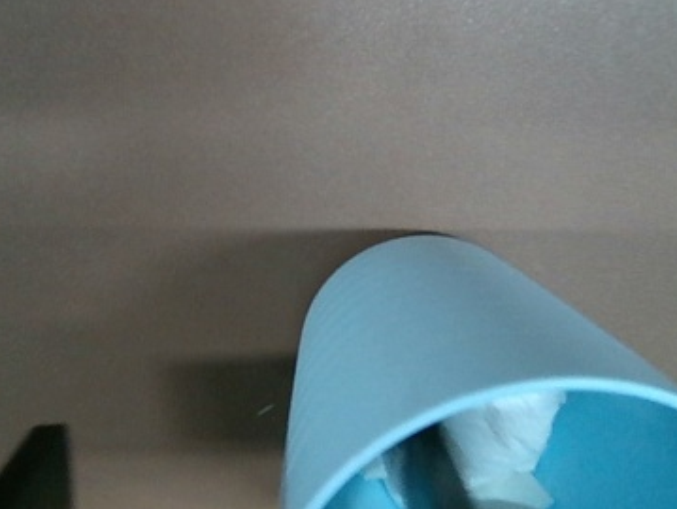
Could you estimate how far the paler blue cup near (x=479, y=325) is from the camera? 5 inches
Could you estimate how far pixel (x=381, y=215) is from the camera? 7 inches
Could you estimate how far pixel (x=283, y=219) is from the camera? 7 inches
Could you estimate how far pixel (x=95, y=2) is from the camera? 6 inches
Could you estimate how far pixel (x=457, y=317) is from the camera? 5 inches
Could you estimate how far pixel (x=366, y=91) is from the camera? 6 inches
